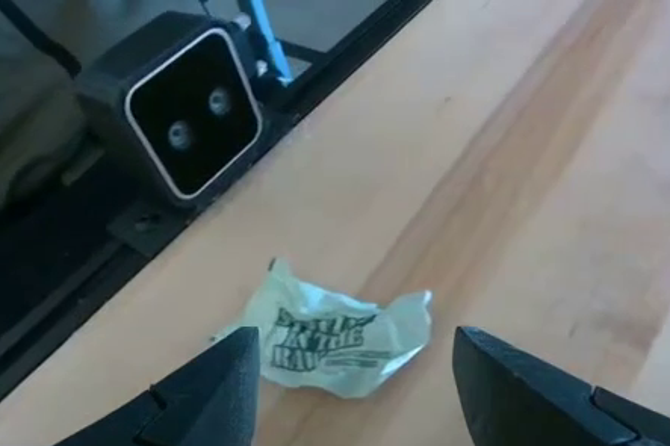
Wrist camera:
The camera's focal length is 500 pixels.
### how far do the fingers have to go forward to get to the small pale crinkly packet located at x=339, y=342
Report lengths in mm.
22 mm

